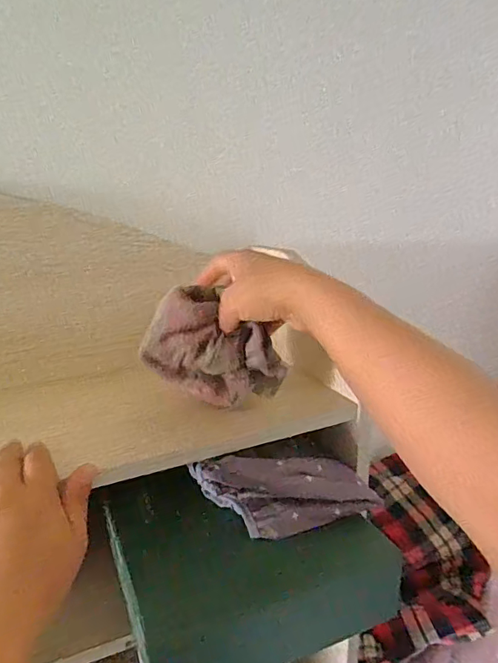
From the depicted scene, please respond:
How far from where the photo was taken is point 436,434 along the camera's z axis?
28.3 centimetres

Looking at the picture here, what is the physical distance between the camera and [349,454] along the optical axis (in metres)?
0.466

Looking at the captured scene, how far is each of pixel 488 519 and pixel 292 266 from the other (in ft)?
0.680

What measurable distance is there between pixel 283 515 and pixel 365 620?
338 mm

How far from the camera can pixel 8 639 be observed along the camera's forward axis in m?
0.259

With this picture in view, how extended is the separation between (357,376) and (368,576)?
44.2 centimetres

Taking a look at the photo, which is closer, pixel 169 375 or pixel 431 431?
pixel 431 431

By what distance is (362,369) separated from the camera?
0.328 metres

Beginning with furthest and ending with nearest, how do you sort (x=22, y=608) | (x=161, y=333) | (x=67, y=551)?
(x=161, y=333)
(x=67, y=551)
(x=22, y=608)

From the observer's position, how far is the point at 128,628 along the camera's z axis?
0.549m

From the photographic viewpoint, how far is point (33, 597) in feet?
0.916

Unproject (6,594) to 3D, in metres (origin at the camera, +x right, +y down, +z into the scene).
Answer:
(-0.143, 0.156, 0.268)

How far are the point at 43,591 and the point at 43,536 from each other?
0.033m

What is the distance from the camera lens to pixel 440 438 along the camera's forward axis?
0.923ft

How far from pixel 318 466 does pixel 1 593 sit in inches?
10.85

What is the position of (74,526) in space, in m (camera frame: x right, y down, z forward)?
(-0.122, 0.136, 0.320)

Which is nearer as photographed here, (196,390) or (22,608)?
(22,608)

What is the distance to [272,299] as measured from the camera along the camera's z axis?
1.215ft

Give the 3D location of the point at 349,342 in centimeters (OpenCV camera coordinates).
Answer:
(6.9, 0.9, 33.8)

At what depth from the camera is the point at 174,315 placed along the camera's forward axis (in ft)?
1.358

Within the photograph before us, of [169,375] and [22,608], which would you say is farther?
[169,375]

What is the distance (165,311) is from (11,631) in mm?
251

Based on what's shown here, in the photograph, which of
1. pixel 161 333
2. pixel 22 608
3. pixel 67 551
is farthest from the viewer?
pixel 161 333
